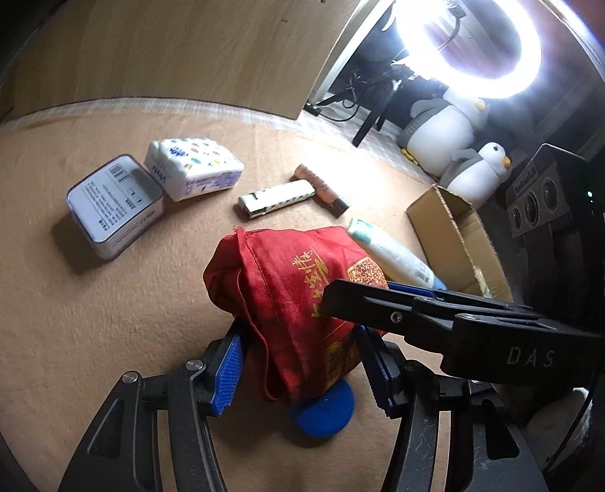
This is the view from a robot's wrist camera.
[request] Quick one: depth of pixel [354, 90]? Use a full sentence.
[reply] Pixel [354, 90] has a depth from the camera of 36.6 cm.
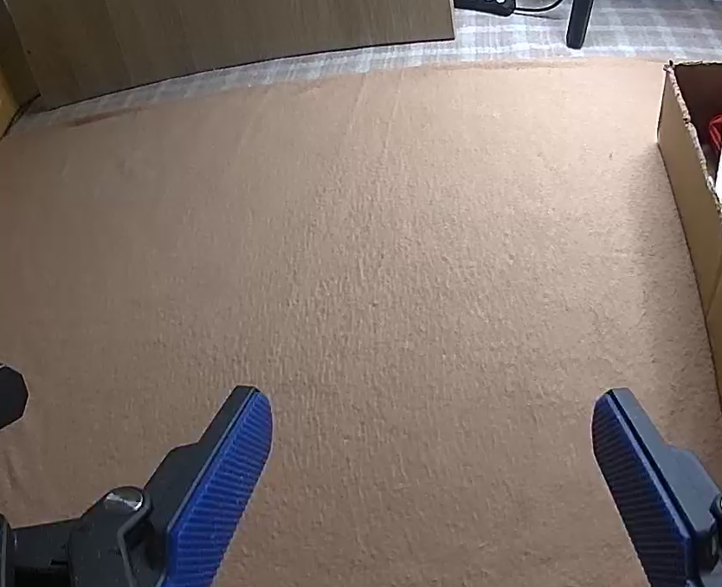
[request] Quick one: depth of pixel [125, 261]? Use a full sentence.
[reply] Pixel [125, 261] has a depth from the camera of 38.7 cm.
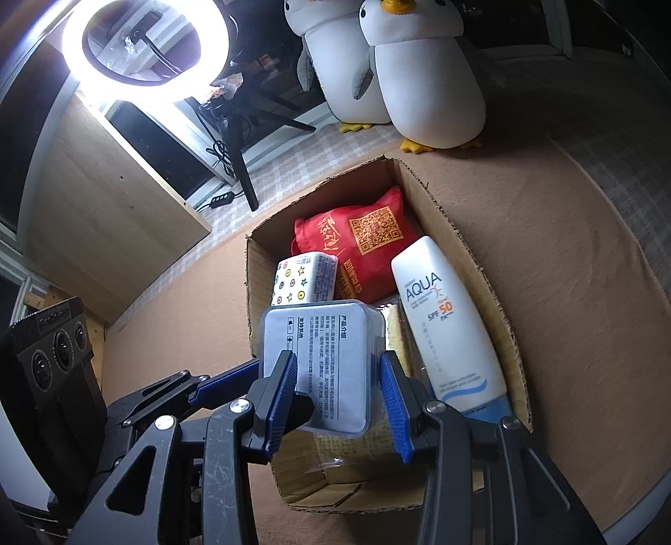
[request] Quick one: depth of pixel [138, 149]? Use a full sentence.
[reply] Pixel [138, 149] has a depth from the camera of 36.2 cm.
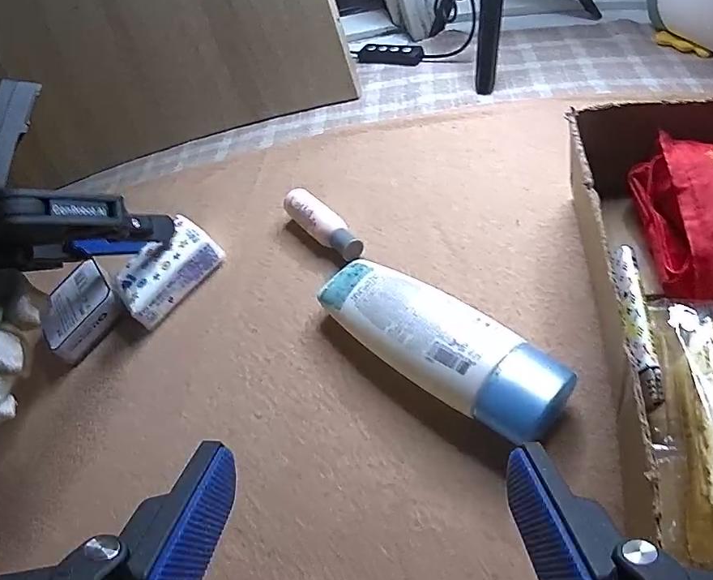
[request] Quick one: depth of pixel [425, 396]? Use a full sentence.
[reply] Pixel [425, 396] has a depth from the camera of 24.4 cm.
